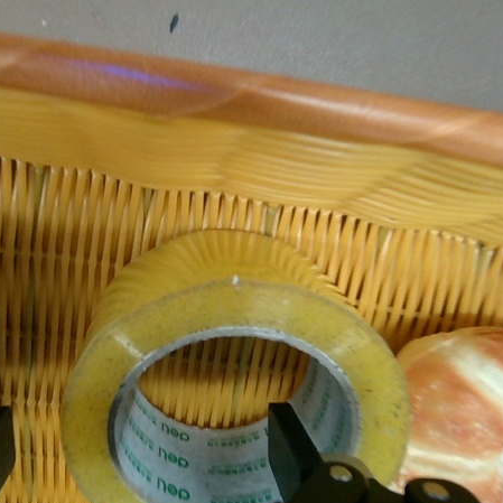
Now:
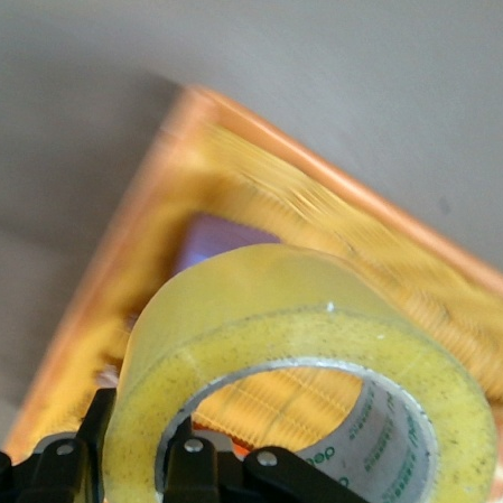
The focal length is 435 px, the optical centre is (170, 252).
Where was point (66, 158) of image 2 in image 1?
out of view
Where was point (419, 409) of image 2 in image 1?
moved
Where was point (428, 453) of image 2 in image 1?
moved
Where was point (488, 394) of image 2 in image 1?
[433, 323]
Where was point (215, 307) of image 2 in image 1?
moved
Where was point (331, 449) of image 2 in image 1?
moved
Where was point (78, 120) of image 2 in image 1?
out of view
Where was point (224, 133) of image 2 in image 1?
out of view
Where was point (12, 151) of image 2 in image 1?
out of view
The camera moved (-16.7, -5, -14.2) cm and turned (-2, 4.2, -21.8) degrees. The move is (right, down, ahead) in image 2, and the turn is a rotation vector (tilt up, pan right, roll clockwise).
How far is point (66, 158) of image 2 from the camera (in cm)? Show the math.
Same point in image 1: out of view, so can't triangulate
Depth ≈ 28.7 cm
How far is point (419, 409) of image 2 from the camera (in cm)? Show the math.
Same point in image 1: it moved, so can't triangulate
Depth ≈ 11.2 cm
